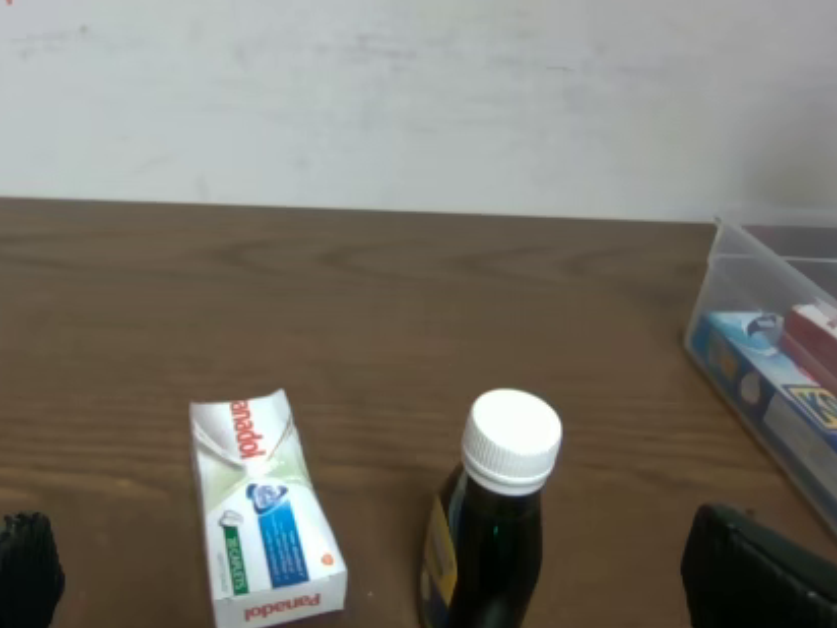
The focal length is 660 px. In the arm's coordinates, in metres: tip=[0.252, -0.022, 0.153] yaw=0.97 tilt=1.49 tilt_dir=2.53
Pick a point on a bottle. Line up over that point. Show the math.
Bottle: pixel (480, 568)
Spot straight below the gripper: below the picture
Offset right in the picture ≈ 0.053 m
Offset up in the picture ≈ 0.080 m
Picture right, in the arm's axes = (cos(yaw), sin(yaw)) = (cos(0.97), sin(0.97)) = (0.565, 0.825)
Picture up, in the arm's axes = (-sin(yaw), cos(yaw)) = (-0.825, 0.565)
Move = offset right · picture right + offset up · picture up = 0.053 · (0.565, 0.825) + 0.080 · (-0.825, 0.565) = (-0.036, 0.089) m
Target = tip + move = (0.252, -0.022) + (-0.036, 0.089) = (0.216, 0.067) m
Distance to move = √((-0.036)² + 0.089²) = 0.096 m
Lined up to begin with (within 0.02 m)? 0.096 ≥ 0.02, so no
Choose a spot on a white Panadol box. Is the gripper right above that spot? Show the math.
White Panadol box: pixel (277, 570)
Spot straight below the gripper: below the picture
Offset right in the picture ≈ -0.016 m
Offset up in the picture ≈ 0.098 m
Picture right, in the arm's axes = (cos(yaw), sin(yaw)) = (cos(0.97), sin(0.97)) = (0.565, 0.825)
Picture up, in the arm's axes = (-sin(yaw), cos(yaw)) = (-0.825, 0.565)
Move = offset right · picture right + offset up · picture up = -0.016 · (0.565, 0.825) + 0.098 · (-0.825, 0.565) = (-0.090, 0.042) m
Target = tip + move = (0.252, -0.022) + (-0.090, 0.042) = (0.162, 0.020) m
Distance to move = √((-0.090)² + 0.042²) = 0.099 m
Lined up (within 0.02 m)? 0.099 ≥ 0.02, so no
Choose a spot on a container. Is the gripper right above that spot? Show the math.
Container: pixel (773, 275)
Spot straight below the gripper: below the picture
Offset right in the picture ≈ 0.237 m
Offset up in the picture ≈ 0.255 m
Picture right, in the arm's axes = (cos(yaw), sin(yaw)) = (cos(0.97), sin(0.97)) = (0.565, 0.825)
Picture up, in the arm's axes = (-sin(yaw), cos(yaw)) = (-0.825, 0.565)
Move = offset right · picture right + offset up · picture up = 0.237 · (0.565, 0.825) + 0.255 · (-0.825, 0.565) = (-0.076, 0.340) m
Target = tip + move = (0.252, -0.022) + (-0.076, 0.340) = (0.176, 0.318) m
Distance to move = √((-0.076)² + 0.340²) = 0.348 m
Lined up (within 0.02 m)? 0.348 ≥ 0.02, so no
